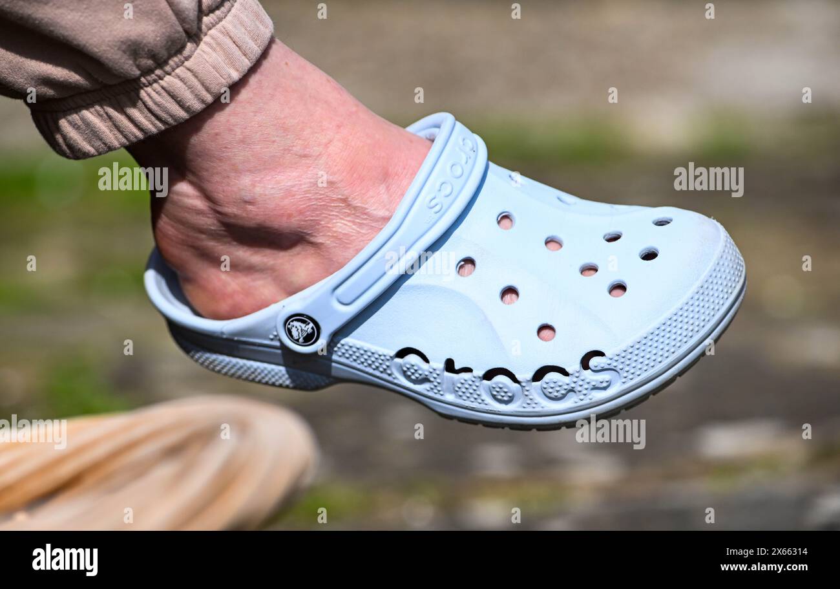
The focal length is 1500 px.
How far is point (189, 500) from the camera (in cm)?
83.5
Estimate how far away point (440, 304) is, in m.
0.68
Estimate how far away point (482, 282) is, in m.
0.68
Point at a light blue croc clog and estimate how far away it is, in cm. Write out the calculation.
Location: (489, 298)
Edges: (170, 323), (745, 282)
Apparent size = sqrt((745 - 170)^2 + (323 - 282)^2) = 576 px
Physical size ≈ 26.3 cm
Depth = focal length * physical size / apparent size = 1500 * 26.3 / 576 = 68.5 cm
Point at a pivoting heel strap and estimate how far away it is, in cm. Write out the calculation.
Location: (395, 238)
Edges: (294, 350), (477, 136)
Apparent size = sqrt((477 - 294)^2 + (350 - 136)^2) = 282 px
Physical size ≈ 12.6 cm
Depth = focal length * physical size / apparent size = 1500 * 12.6 / 282 = 67.0 cm
